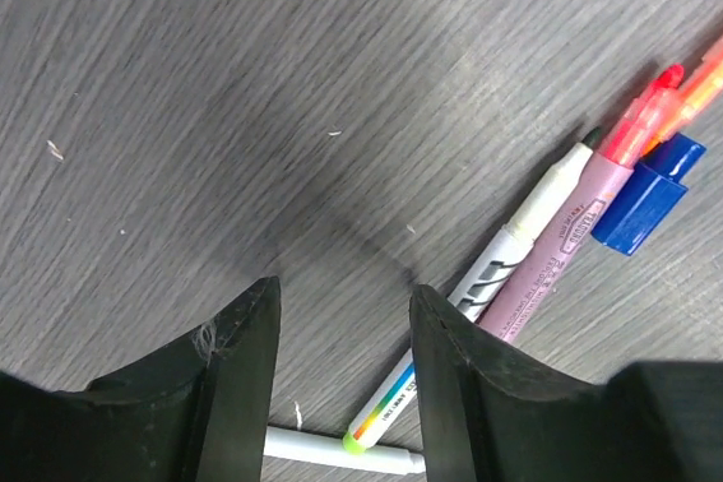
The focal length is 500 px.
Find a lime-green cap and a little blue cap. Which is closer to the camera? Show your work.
Lime-green cap: pixel (353, 448), depth ≈ 18.3 cm
Little blue cap: pixel (654, 190), depth ≈ 12.8 cm
Comparison: 12.8 < 18.3
Answer: little blue cap
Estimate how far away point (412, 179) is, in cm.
13.7
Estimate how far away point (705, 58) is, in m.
0.118
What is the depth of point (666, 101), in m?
0.117
